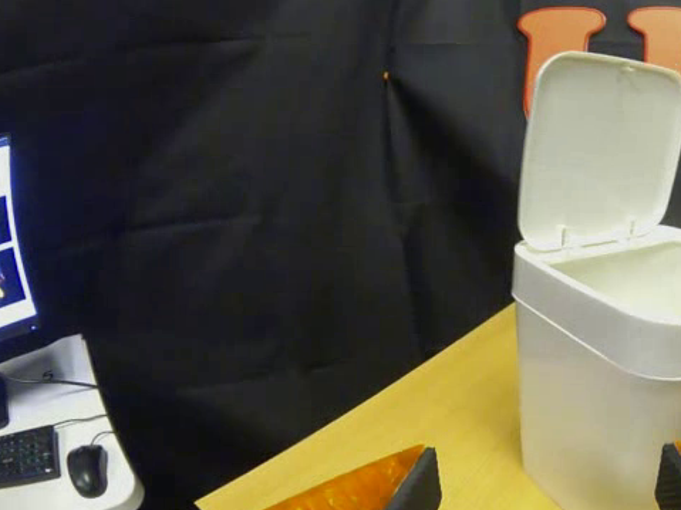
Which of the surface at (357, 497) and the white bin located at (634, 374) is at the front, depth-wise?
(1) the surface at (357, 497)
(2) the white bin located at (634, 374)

(1) the surface at (357, 497)

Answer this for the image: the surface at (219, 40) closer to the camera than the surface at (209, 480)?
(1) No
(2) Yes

(2) Yes

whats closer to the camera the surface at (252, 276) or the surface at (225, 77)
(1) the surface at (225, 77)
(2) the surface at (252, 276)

(1) the surface at (225, 77)

